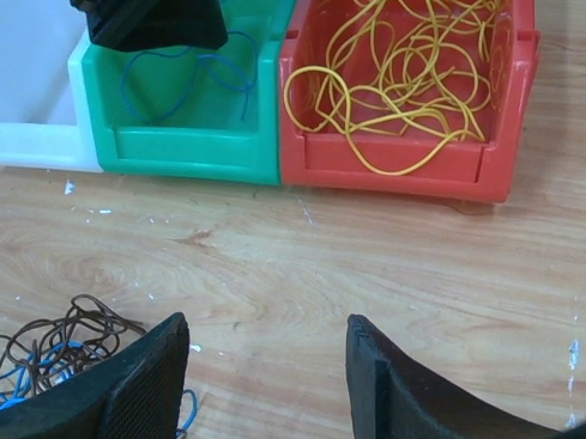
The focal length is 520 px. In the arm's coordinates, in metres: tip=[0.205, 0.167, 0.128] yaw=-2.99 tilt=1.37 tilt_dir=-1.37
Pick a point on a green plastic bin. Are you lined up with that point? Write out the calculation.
Green plastic bin: at (213, 141)
Spot straight below the gripper: (331, 417)
Gap right in the image: about -0.055 m
Gap up in the image: about 0.147 m
Image right, in the arm's axes = (cos(yaw), sin(yaw)) = (cos(-2.99), sin(-2.99)) = (-0.989, -0.151)
Image up, in the arm's axes = (-sin(yaw), cos(yaw)) = (0.151, -0.989)
Move = gap right * image right + gap up * image up = -0.055 * (-0.989, -0.151) + 0.147 * (0.151, -0.989) = (0.077, -0.137) m
New position = tip + move = (0.205, 0.167) + (0.077, -0.137) = (0.282, 0.030) m
Length of the move = sqrt(0.077^2 + (-0.137)^2) = 0.157 m
Lined up (within 0.02 m)? 0.157 >= 0.02, so no
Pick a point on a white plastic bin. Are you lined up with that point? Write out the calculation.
White plastic bin: at (8, 58)
Spot straight below the gripper: (331, 417)
Gap right in the image: about -0.224 m
Gap up in the image: about 0.260 m
Image right, in the arm's axes = (cos(yaw), sin(yaw)) = (cos(-2.99), sin(-2.99)) = (-0.989, -0.151)
Image up, in the arm's axes = (-sin(yaw), cos(yaw)) = (0.151, -0.989)
Move = gap right * image right + gap up * image up = -0.224 * (-0.989, -0.151) + 0.260 * (0.151, -0.989) = (0.261, -0.223) m
New position = tip + move = (0.205, 0.167) + (0.261, -0.223) = (0.466, -0.056) m
Length of the move = sqrt(0.261^2 + (-0.223)^2) = 0.343 m
Lined up (within 0.02 m)? 0.343 >= 0.02, so no
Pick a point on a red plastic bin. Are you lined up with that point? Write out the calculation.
Red plastic bin: at (467, 171)
Spot straight below the gripper: (331, 417)
Gap right in the image: about 0.078 m
Gap up in the image: about 0.108 m
Image right, in the arm's axes = (cos(yaw), sin(yaw)) = (cos(-2.99), sin(-2.99)) = (-0.989, -0.151)
Image up, in the arm's axes = (-sin(yaw), cos(yaw)) = (0.151, -0.989)
Move = gap right * image right + gap up * image up = 0.078 * (-0.989, -0.151) + 0.108 * (0.151, -0.989) = (-0.061, -0.119) m
New position = tip + move = (0.205, 0.167) + (-0.061, -0.119) = (0.144, 0.048) m
Length of the move = sqrt((-0.061)^2 + (-0.119)^2) = 0.134 m
Lined up (within 0.02 m)? 0.134 >= 0.02, so no
